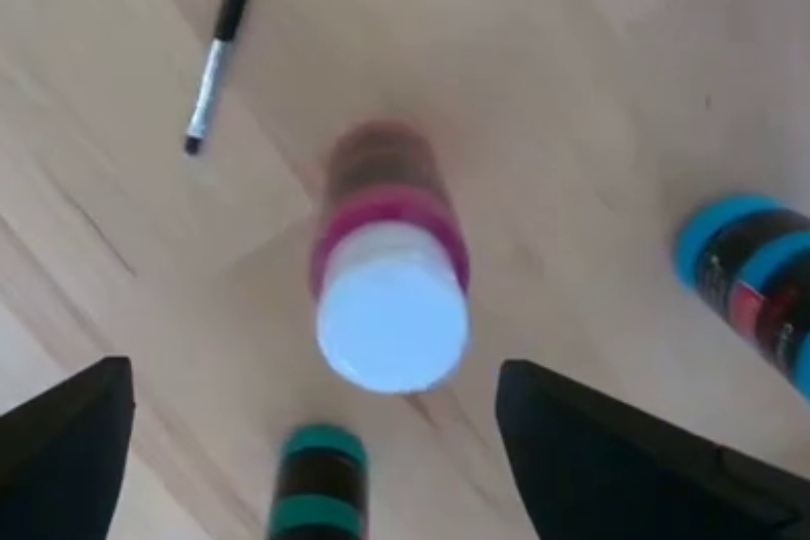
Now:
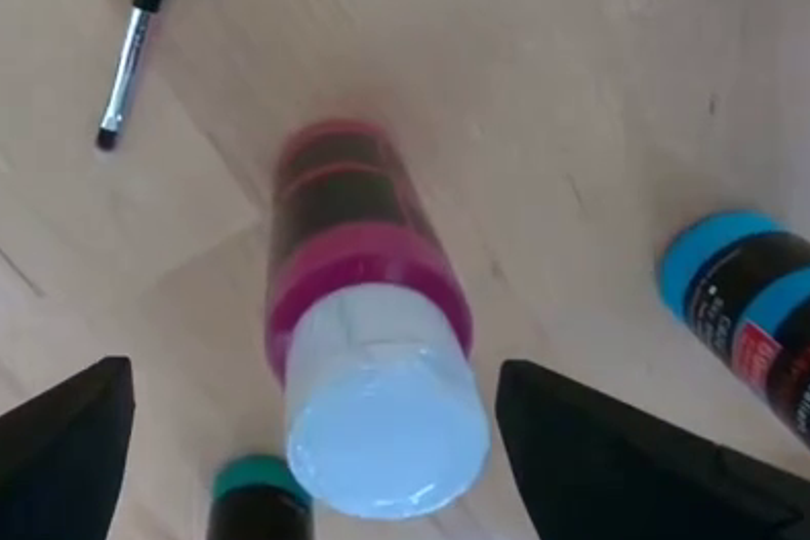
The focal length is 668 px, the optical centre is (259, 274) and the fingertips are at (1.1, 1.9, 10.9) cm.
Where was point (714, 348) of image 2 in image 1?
[717, 308]
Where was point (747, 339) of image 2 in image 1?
[740, 297]
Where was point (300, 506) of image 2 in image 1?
[355, 464]
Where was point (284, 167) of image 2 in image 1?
[334, 165]
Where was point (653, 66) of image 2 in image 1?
[651, 70]
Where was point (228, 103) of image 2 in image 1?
[289, 113]
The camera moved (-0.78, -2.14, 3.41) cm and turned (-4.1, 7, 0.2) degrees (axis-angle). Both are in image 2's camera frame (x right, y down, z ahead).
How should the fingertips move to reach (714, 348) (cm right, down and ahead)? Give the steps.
Match in image 1: (717, 308)
Lens distortion: small
With the camera's turn undone = (717, 308) rotated by (4.1, -7, -0.2) degrees = (605, 258)
Parallax in x = 605 - 714 = -109 px
Pixels from centre = 605 - 259 = 346 px
Depth = (focal length * move right - pixels from centre * move ahead) / parallax = (668 * (-0.78) - 346 * 3.41) / (-109) = (-521.04 - 1179.86) / (-109) = -1700.9 / (-109) = 15.6 cm
Right of the camera: about 10.8 cm
Down from the camera: about 1.7 cm
From the fingertips = (right, down, depth) - fingertips = (10.8, 1.7, 15.6) - (1.1, 1.9, 10.9) = (9.7, -0.2, 4.7) cm
Would the fingertips close on that exact spot? no
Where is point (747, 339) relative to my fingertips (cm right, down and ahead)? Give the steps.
Match in image 1: (740, 297)
Lens distortion: small
With the camera's turn undone = (740, 297) rotated by (4.1, -7, -0.2) degrees = (626, 248)
Parallax in x = 626 - 747 = -121 px
Pixels from centre = 626 - 259 = 367 px
Depth = (focal length * move right - pixels from centre * move ahead) / parallax = (668 * (-0.78) - 367 * 3.41) / (-121) = (-521.04 - 1251.47) / (-121) = -1772.51 / (-121) = 14.6 cm
Right of the camera = (x - centre x) * depth / focal length = (747 - 259) * 14.6 / 668 = 10.7 cm
Down from the camera = (y - centre y) * depth / focal length = (339 - 274) * 14.6 / 668 = 1.4 cm
From the fingertips = (right, down, depth) - fingertips = (10.7, 1.4, 14.6) - (1.1, 1.9, 10.9) = (9.6, -0.5, 3.7) cm
Would the fingertips close on that exact spot? no
